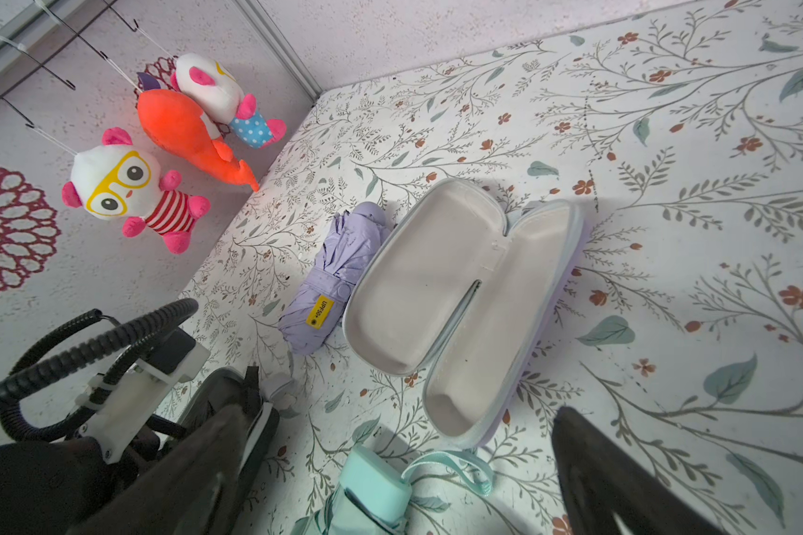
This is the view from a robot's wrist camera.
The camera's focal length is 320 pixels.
The camera's distance to the open lilac sleeve @ (440, 289) comes out to 30 centimeters.
The camera's distance to the lilac umbrella @ (337, 273) comes out to 34 centimeters.
The lateral offset of the lilac umbrella @ (337, 273) from the gripper fingertips is 7 centimeters left.
